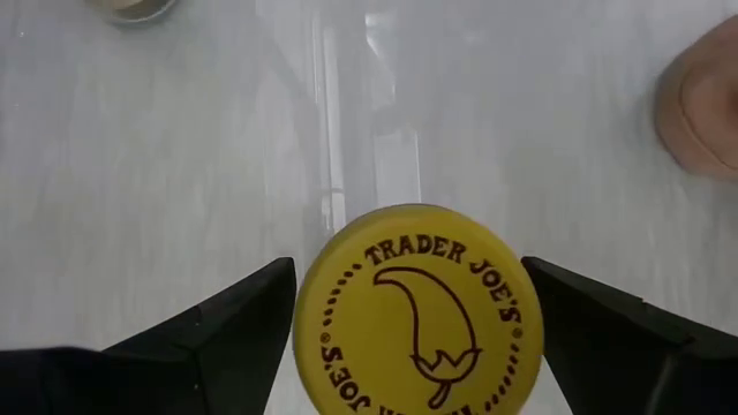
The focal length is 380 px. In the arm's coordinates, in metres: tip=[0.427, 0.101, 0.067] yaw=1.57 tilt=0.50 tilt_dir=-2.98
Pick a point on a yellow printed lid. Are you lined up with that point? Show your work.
Yellow printed lid: pixel (419, 324)
Where the gripper would land: (413, 272)
Gap right in the picture ≈ 0.001 m
Gap up in the picture ≈ -0.008 m
Picture right, in the arm's axes = (cos(yaw), sin(yaw)) = (cos(1.57), sin(1.57)) = (0.001, 1.000)
Picture up, in the arm's axes = (-sin(yaw), cos(yaw)) = (-1.000, 0.001)
Move = gap right × picture right + gap up × picture up = 0.001 × (0.001, 1.000) + (-0.008) × (-1.000, 0.001) = (0.008, 0.001) m
Target = tip + move = (0.427, 0.101) + (0.008, 0.001) = (0.435, 0.102) m
Distance to move = √(0.008² + 0.001²) = 0.008 m
Lined up (within 0.02 m)? 0.008 < 0.02, so yes
